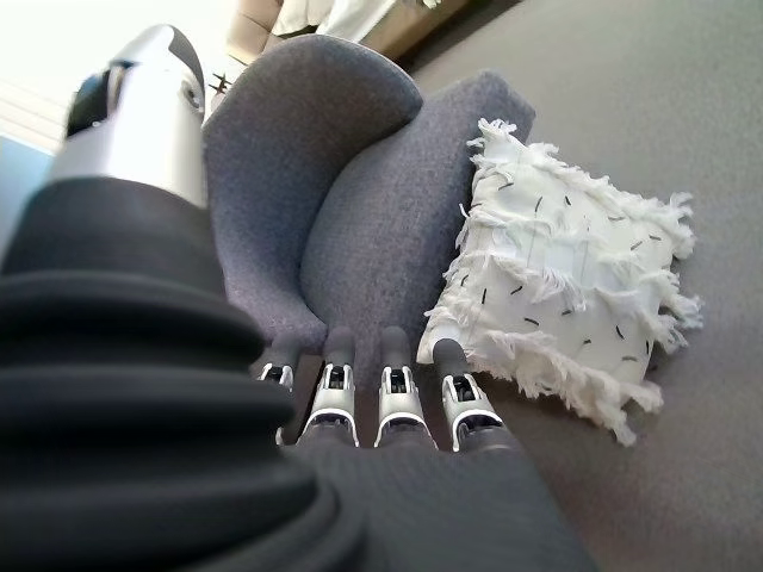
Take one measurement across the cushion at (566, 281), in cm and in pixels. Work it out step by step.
Real size: about 36.3 cm
Edge pixels: (523, 391), (607, 178)
Apparent size = sqrt((607 - 523)^2 + (391 - 178)^2) = 229 px
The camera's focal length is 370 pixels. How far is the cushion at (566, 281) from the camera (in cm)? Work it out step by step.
Distance = focal length * real size / apparent size = 370 * 36.3 / 229 = 58.7 cm
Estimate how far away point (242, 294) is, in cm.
83.0
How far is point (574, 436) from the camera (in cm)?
68.8
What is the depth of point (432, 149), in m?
0.702
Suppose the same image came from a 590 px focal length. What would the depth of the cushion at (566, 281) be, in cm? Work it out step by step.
Distance = focal length * real size / apparent size = 590 * 36.3 / 229 = 93.5 cm
